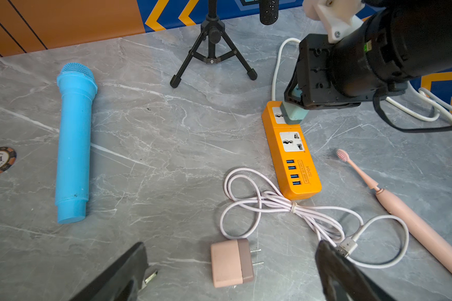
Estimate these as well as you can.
**Question:** Where is the blue microphone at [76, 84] left-right relative to the gripper fingers, and how far?
**Answer:** 23.5 cm left

**Question:** gripper cam: up or down to line up with the blue microphone?
**Answer:** Up

**Question:** Estimate the camera's range to the blue microphone.
**Answer:** 26.2 cm

